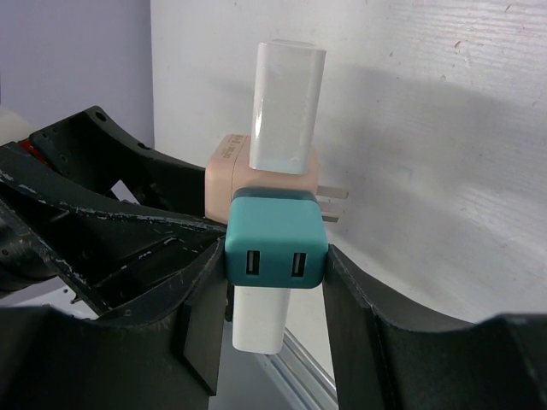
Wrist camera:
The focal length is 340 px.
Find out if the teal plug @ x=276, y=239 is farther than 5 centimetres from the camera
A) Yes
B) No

A

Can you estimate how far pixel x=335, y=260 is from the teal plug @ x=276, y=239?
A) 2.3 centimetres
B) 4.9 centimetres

A

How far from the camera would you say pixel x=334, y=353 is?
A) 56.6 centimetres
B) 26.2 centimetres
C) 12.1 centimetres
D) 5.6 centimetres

C

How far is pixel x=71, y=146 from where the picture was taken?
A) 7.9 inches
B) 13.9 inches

A

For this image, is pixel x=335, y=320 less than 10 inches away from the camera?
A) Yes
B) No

A

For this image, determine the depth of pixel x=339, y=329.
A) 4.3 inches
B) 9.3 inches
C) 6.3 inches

A

